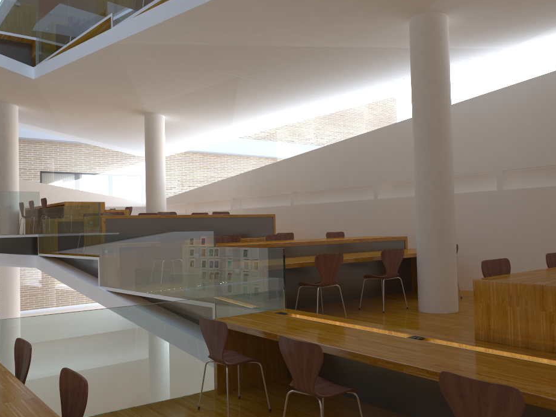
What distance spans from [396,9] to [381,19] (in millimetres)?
336

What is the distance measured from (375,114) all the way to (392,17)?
3101mm

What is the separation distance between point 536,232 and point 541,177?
0.74 meters

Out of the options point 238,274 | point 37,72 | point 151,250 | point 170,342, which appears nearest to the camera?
point 170,342

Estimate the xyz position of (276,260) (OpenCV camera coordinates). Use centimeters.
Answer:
(-1, 48, 494)

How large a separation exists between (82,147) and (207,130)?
4391mm

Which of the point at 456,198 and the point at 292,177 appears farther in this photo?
the point at 292,177

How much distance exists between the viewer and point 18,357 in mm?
3307

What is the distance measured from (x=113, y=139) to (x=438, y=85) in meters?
10.7

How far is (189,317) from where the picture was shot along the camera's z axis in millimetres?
4345

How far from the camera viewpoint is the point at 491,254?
7.19 m

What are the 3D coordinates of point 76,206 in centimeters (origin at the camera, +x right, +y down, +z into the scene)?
(-316, -4, 841)

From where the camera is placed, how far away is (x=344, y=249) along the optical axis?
6.88 metres

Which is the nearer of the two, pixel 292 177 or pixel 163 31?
pixel 163 31

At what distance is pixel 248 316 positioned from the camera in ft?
14.6

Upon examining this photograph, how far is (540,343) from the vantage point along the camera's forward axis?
9.93 ft

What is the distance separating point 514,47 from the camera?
6.94m

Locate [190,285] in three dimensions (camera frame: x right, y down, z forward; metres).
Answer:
(-0.98, 0.87, 6.01)

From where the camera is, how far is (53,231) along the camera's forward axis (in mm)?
9124

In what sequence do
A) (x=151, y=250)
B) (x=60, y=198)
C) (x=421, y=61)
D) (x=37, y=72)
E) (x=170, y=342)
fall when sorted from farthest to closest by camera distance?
(x=60, y=198)
(x=37, y=72)
(x=151, y=250)
(x=421, y=61)
(x=170, y=342)

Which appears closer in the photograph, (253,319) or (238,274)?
(253,319)

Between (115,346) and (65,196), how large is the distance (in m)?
11.3

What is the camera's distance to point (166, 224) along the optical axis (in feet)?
27.7
